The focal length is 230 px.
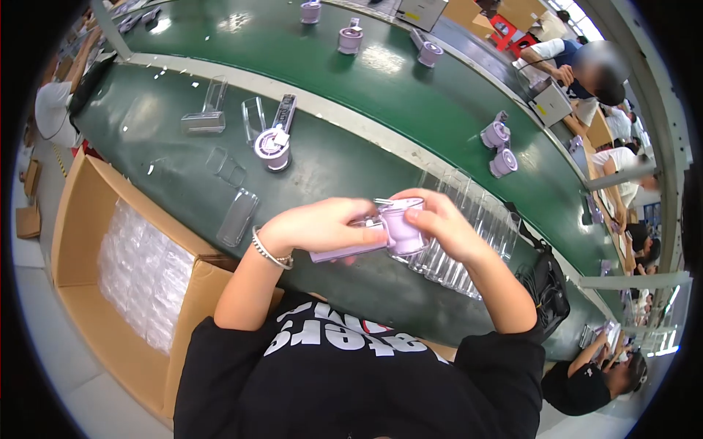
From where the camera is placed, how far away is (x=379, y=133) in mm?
423

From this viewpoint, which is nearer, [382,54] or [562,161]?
[382,54]

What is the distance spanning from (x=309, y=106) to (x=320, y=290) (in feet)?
1.17

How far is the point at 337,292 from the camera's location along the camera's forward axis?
37.8cm

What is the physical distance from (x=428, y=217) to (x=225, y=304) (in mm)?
271

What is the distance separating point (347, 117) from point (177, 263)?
0.52m

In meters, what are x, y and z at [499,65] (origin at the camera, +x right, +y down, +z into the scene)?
(0.567, -0.613, 0.589)

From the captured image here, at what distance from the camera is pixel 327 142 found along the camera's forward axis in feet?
1.31

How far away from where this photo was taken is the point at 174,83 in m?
0.34

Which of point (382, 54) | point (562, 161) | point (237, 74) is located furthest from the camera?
point (562, 161)

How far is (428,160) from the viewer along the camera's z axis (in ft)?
1.42

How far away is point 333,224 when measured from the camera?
235 millimetres

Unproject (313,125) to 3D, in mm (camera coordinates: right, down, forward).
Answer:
(-80, -183, 399)

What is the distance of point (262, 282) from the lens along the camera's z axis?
9.74 inches

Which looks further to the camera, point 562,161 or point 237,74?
point 562,161

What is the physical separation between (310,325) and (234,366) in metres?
0.12

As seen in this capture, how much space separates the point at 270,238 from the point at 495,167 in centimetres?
50.9

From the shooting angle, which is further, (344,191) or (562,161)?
(562,161)

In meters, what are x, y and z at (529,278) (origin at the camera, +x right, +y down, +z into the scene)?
(0.448, 0.151, 0.435)

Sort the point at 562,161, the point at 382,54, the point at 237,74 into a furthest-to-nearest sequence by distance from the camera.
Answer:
the point at 562,161, the point at 382,54, the point at 237,74

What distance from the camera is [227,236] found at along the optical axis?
0.34 metres

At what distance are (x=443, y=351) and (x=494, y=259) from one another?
0.954 ft

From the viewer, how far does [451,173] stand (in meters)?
0.41
